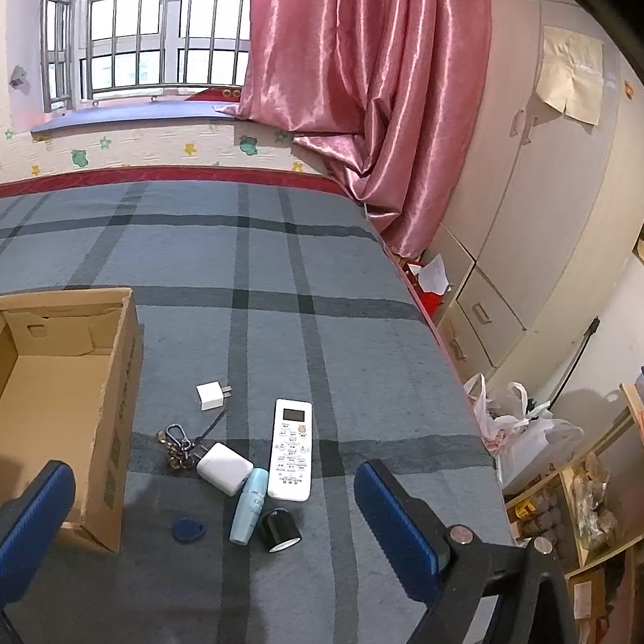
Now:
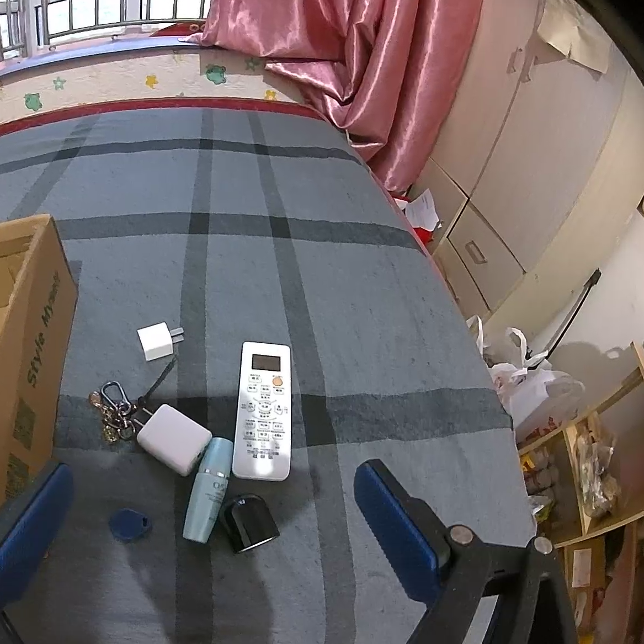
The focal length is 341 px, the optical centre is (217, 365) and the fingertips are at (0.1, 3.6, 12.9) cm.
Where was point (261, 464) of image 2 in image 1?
[289, 488]
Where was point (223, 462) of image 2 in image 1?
[261, 485]
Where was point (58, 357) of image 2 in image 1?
[132, 402]
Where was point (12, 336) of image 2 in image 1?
[113, 385]
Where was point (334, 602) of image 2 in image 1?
[342, 591]
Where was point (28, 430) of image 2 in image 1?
[117, 454]
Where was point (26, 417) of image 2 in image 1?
[117, 444]
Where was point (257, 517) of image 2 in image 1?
[285, 524]
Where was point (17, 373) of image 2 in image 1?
[114, 411]
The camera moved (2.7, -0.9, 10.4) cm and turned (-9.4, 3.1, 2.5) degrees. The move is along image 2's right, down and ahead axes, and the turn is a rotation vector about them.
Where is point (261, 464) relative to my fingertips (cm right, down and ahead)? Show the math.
Same point in image 1: (289, 488)
Lens distortion: too large to triangulate
Depth by eye ≈ 26.3 cm
Right of the camera ≈ 3.5 cm
Down from the camera ≈ 8.0 cm
From the fingertips = (right, down, depth) − fingertips = (3.5, 8.0, 26.3) − (0.1, 3.6, 12.9) = (3.4, 4.4, 13.4) cm
Between the fingers? no
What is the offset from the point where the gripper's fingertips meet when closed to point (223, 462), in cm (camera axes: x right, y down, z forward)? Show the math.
Same point in image 1: (261, 485)
Lens distortion: too large to triangulate
Depth by eye ≈ 26.3 cm
Right of the camera ≈ 0.5 cm
Down from the camera ≈ 7.7 cm
From the fingertips = (right, down, depth) − fingertips = (0.5, 7.7, 26.3) − (0.1, 3.6, 12.9) = (0.4, 4.1, 13.4) cm
Between the fingers? no
